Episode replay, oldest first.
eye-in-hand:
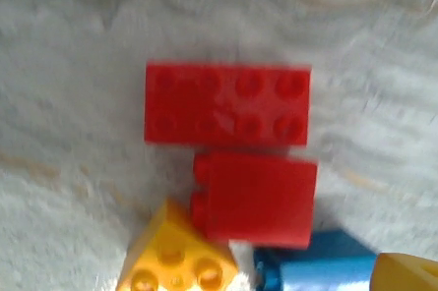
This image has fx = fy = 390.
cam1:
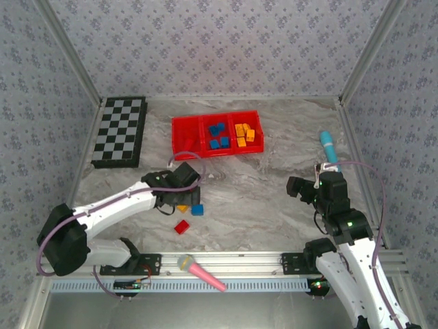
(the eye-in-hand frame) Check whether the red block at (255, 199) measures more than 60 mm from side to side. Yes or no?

no

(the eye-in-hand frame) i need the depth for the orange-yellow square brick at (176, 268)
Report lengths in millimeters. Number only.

128

